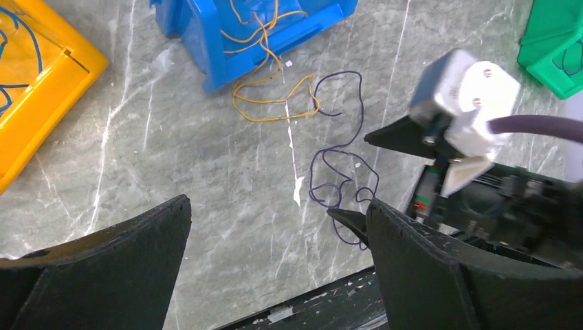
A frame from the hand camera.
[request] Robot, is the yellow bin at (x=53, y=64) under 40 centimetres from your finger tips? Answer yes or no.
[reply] yes
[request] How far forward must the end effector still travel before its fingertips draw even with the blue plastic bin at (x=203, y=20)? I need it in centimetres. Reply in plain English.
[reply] About 8.9 centimetres.
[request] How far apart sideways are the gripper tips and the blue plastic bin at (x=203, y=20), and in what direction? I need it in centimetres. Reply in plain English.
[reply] From here, 4.5 centimetres to the left.
